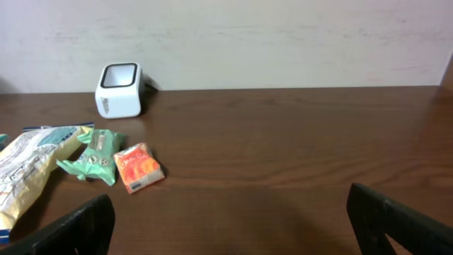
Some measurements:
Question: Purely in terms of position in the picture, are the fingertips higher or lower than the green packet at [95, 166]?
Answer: lower

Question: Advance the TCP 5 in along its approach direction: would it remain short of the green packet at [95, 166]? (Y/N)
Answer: Y

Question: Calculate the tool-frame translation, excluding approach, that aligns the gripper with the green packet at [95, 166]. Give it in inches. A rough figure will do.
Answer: 7 in left and 5 in down

